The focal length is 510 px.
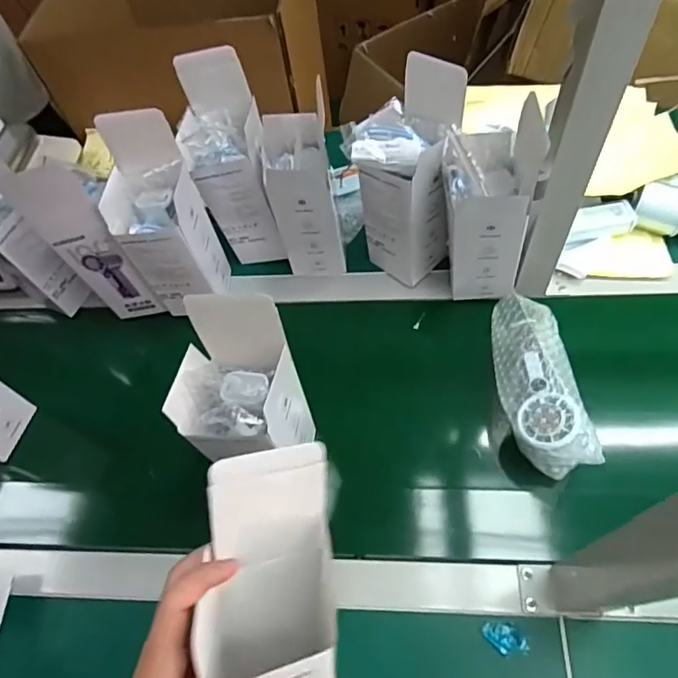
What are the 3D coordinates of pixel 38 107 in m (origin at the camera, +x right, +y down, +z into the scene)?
(-0.546, -0.422, 0.937)

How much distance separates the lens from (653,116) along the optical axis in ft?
2.363

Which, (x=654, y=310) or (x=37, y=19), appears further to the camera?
(x=37, y=19)

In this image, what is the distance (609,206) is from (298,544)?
0.551 metres

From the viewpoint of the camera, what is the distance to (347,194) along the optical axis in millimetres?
698

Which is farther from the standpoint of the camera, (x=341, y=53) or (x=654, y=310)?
(x=341, y=53)

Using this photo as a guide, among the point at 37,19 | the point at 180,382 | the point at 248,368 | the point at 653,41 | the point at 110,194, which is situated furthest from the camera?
the point at 653,41

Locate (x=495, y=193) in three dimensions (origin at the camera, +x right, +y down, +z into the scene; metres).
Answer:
(0.145, -0.134, 0.475)

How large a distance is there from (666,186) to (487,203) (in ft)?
0.965

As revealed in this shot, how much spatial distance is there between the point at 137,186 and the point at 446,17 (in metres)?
1.422

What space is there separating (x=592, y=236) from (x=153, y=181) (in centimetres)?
51.9

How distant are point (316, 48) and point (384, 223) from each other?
0.655 meters

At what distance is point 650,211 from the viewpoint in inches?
24.44

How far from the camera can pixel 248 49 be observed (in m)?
0.725

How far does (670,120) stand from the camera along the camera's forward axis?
2.314ft

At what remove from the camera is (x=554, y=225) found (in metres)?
0.521

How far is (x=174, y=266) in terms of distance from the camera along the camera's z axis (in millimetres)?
580

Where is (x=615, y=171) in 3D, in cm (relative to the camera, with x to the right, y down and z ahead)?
(35.3, -21.4, 65.8)

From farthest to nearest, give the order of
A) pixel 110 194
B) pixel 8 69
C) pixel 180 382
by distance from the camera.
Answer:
pixel 8 69 > pixel 110 194 > pixel 180 382

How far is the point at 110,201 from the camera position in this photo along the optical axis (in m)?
0.523

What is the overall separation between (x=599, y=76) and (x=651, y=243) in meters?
0.332

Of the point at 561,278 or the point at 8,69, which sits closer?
the point at 561,278

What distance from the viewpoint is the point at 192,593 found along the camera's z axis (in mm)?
273
